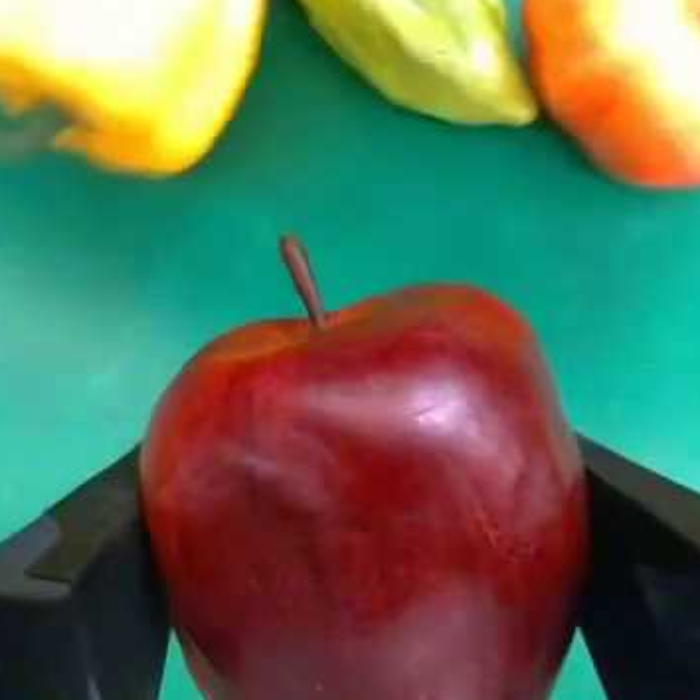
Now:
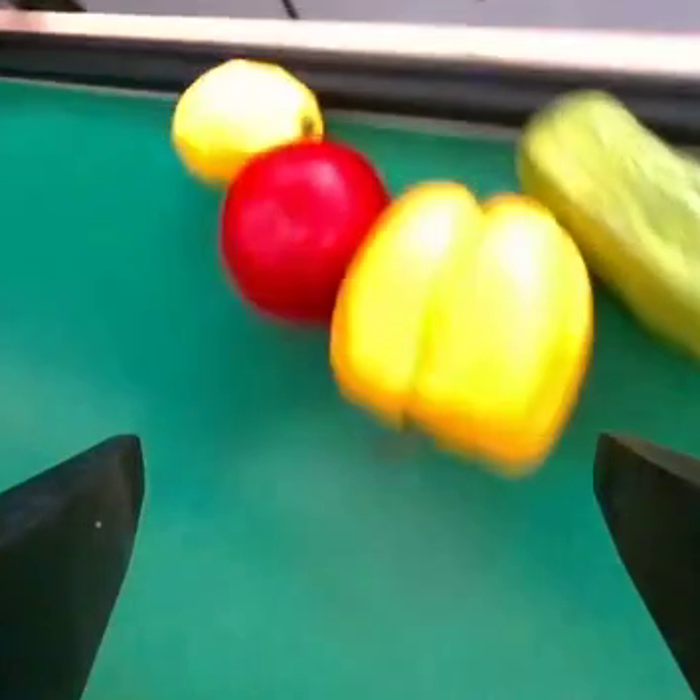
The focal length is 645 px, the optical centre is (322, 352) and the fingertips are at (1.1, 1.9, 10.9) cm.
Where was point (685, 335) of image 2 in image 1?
[345, 36]
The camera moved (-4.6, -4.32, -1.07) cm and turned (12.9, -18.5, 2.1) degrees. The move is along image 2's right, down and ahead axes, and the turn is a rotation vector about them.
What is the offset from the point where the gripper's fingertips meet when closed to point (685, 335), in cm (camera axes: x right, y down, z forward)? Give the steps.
Same point in image 1: (345, 36)
Lens distortion: small
Without the rotation = (345, 36) rotated by (-12.9, 18.5, -2.1) degrees = (544, 184)
Disparity in y = 184 − 335 = -151 px
Pixels from centre = 184 − 352 = -168 px
Depth = (focal length × move down − pixels from centre × move ahead) ÷ disparity = (645 × (-4.32) − (-168) × (-1.07)) ÷ (-151) = (-2786.4 − 179.76) ÷ (-151) = -2966.16 ÷ (-151) = 19.6 cm
Right of the camera = (x − centre x) × depth ÷ focal length = (685 − 322) × 19.6 ÷ 645 = 11.0 cm
Down from the camera = (y − centre y) × depth ÷ focal length = (335 − 352) × 19.6 ÷ 645 = -0.5 cm
Offset = (right, down, depth) − fingertips = (11.0, -0.5, 19.6) − (1.1, 1.9, 10.9) = (9.9, -2.4, 8.7) cm
Between the fingers? no
